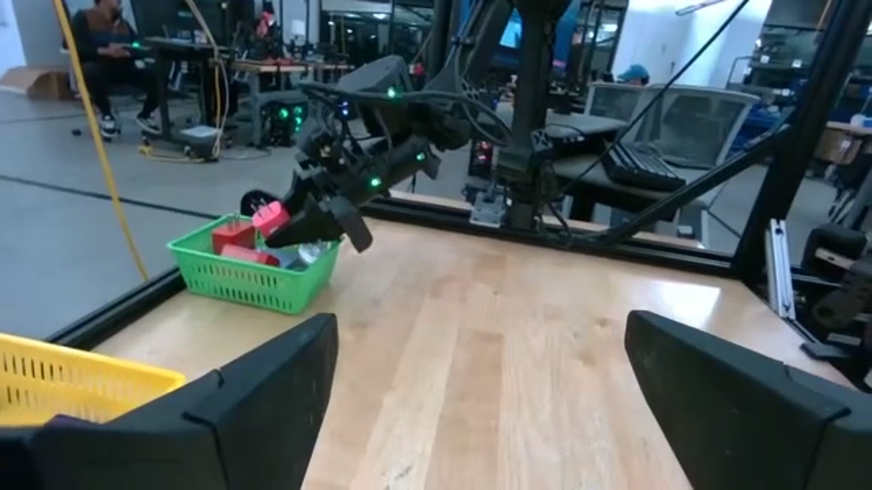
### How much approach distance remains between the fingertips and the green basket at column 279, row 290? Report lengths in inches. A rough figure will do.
12 inches

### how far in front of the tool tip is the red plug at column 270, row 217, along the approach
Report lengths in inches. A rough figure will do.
15 inches

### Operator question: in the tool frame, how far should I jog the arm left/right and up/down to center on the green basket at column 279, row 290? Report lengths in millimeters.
left by 173 millimeters; down by 136 millimeters

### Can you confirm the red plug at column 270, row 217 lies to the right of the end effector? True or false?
false

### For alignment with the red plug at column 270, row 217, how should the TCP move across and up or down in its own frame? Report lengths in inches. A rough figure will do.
left by 8 inches; down by 3 inches

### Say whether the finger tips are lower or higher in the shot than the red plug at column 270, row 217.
lower

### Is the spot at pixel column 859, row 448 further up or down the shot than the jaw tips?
down

